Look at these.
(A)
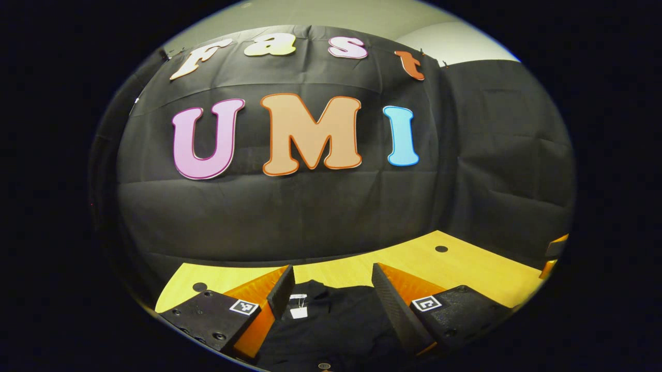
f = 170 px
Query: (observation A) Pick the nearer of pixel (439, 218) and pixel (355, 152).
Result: pixel (355, 152)
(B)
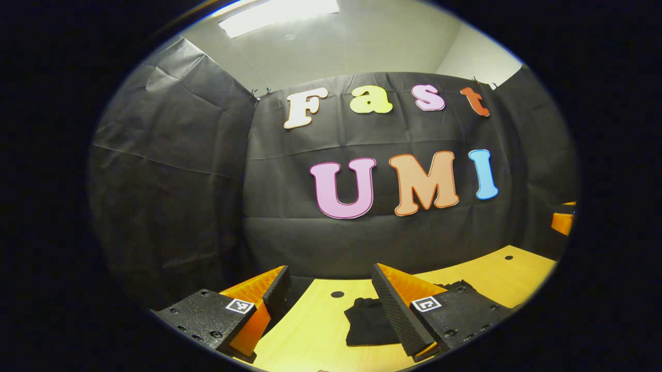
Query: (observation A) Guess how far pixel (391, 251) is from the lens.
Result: 55.7 cm
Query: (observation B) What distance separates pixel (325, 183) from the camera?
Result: 78.2 cm
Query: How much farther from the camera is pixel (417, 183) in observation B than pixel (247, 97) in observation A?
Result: 23.6 cm
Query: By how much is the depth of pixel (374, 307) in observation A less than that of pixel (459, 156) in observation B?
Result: 30.3 cm
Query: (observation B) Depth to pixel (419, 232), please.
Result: 63.2 cm
